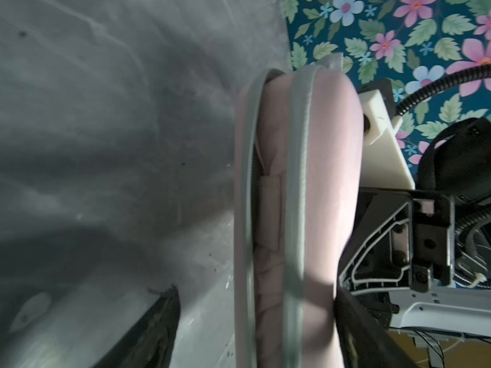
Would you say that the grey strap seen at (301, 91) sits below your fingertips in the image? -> no
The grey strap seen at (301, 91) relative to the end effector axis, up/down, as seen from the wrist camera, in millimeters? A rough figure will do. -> up 79 millimeters
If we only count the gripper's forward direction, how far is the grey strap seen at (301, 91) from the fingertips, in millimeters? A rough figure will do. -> ~25 millimeters
